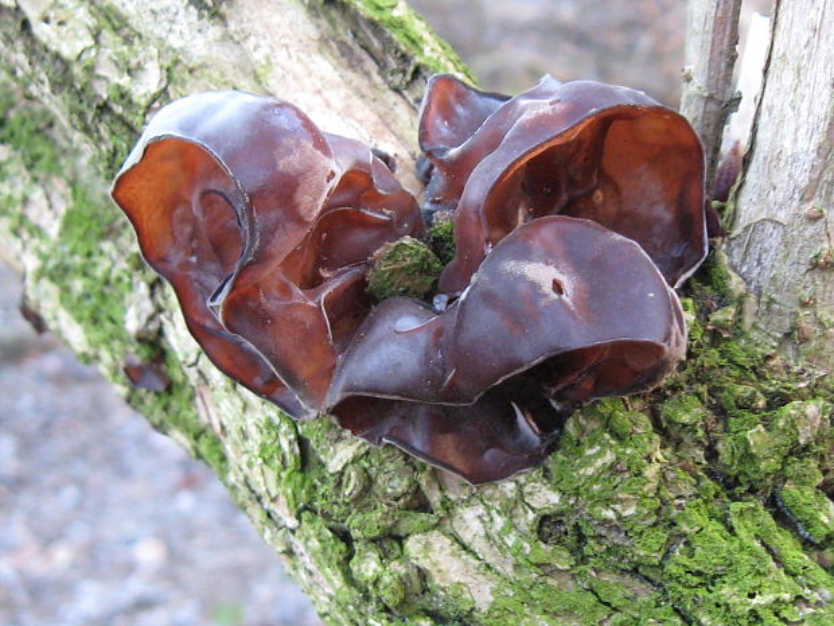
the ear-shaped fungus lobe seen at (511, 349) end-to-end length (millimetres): 58
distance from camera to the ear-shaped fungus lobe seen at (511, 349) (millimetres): 206
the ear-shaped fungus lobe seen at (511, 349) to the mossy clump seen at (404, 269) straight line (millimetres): 36
